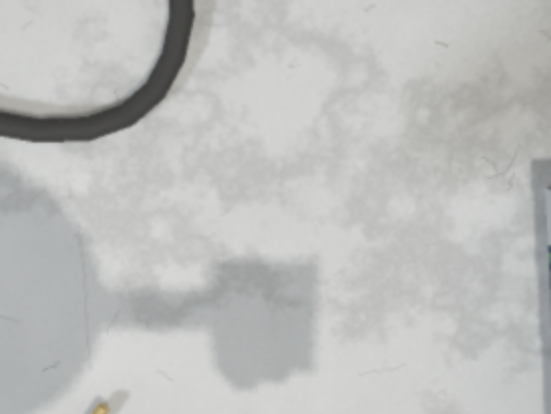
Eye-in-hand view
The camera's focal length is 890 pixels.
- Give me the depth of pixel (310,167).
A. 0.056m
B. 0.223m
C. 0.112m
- B. 0.223m
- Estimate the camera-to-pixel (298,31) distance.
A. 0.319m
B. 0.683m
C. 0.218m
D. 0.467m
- C. 0.218m
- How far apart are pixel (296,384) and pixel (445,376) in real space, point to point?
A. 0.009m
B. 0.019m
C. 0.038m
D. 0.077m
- C. 0.038m
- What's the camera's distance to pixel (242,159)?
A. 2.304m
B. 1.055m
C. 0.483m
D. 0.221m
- D. 0.221m
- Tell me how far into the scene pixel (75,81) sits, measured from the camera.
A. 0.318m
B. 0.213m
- B. 0.213m
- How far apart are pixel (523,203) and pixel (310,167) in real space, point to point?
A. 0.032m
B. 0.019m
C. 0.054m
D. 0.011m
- C. 0.054m
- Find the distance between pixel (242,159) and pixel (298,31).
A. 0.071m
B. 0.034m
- B. 0.034m
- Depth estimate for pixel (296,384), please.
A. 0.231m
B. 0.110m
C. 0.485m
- A. 0.231m
